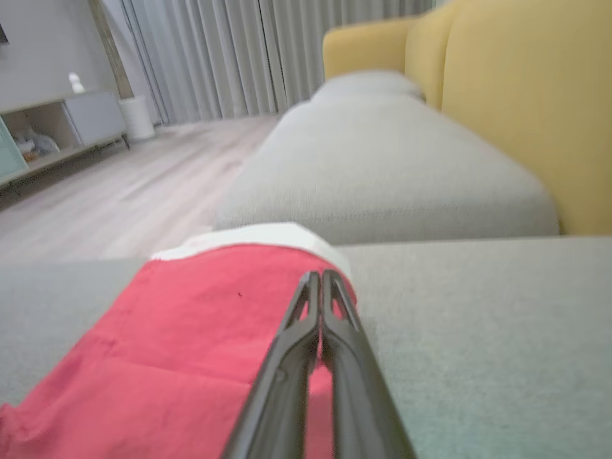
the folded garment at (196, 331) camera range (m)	0.16
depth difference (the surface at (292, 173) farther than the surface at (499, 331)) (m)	0.38
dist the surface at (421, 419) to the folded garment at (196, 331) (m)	0.12
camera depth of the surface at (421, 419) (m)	0.15
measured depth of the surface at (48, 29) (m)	2.47
